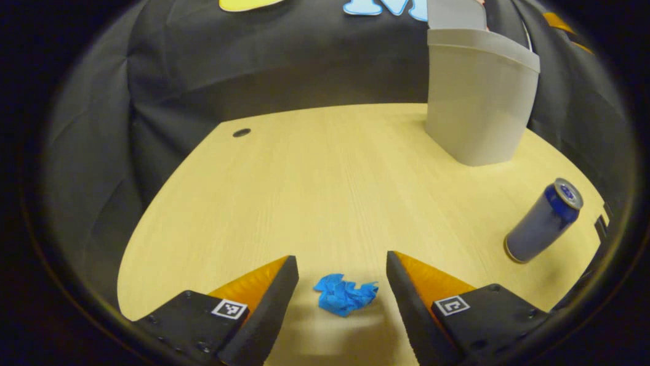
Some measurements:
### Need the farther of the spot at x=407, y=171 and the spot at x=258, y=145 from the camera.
the spot at x=258, y=145

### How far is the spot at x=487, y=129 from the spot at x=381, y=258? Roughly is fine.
305 millimetres

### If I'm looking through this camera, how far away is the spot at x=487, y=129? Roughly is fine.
249 millimetres

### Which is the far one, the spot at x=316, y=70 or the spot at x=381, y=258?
the spot at x=316, y=70

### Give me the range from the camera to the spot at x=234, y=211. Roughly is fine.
291 millimetres

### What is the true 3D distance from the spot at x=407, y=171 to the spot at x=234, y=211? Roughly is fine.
301 millimetres

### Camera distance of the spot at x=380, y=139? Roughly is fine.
429 millimetres

